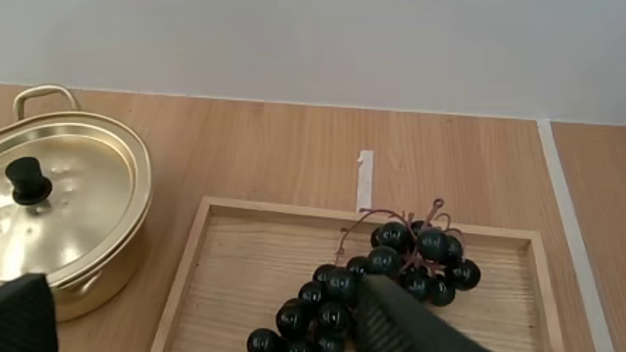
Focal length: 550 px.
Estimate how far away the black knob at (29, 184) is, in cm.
37.1
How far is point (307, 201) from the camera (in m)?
0.468
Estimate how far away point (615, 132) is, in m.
0.503
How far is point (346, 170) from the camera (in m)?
0.490
